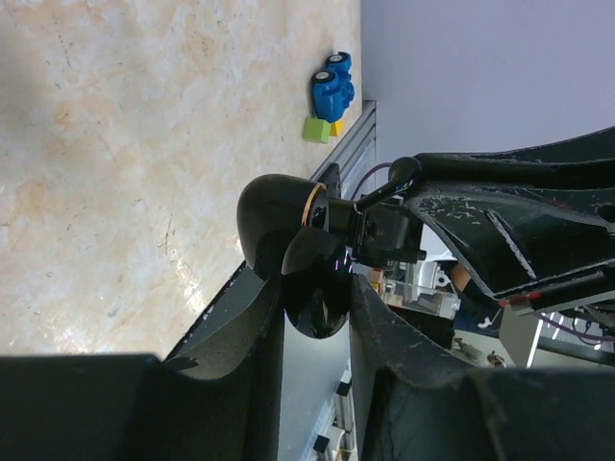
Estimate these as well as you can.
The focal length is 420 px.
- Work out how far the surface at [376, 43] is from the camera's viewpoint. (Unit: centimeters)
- 68.7 centimeters.
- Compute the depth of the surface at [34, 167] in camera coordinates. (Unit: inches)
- 8.7 inches.
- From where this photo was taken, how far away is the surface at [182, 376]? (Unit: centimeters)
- 4.1 centimeters.
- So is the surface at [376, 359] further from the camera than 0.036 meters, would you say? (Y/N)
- Y.
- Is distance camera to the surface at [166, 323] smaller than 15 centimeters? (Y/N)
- N.
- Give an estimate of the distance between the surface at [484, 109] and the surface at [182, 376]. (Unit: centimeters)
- 74.8 centimeters.
